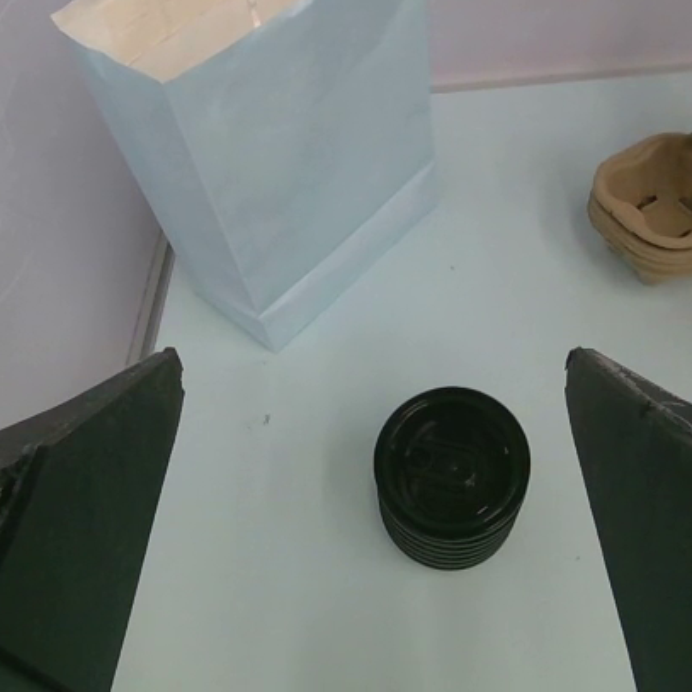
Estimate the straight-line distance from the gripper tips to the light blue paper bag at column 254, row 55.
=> 0.259 metres in a straight line.
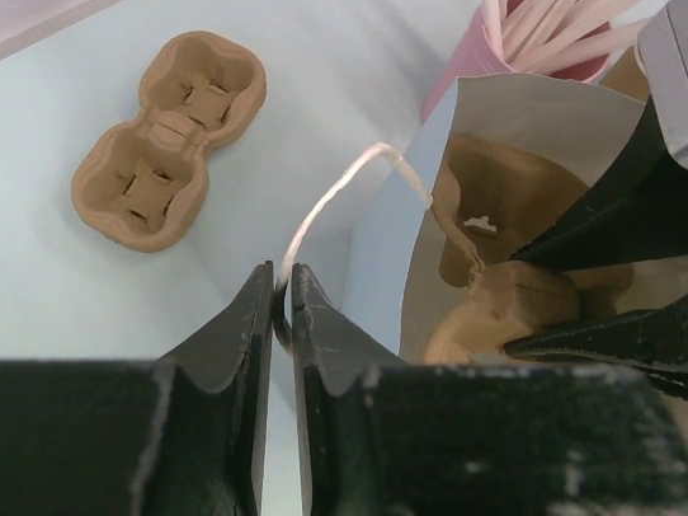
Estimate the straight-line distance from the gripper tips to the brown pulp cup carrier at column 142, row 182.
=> 0.349 metres in a straight line.
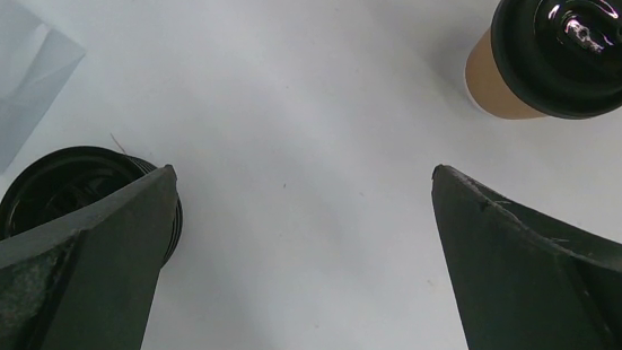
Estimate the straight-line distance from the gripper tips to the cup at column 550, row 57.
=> 0.165 metres in a straight line.
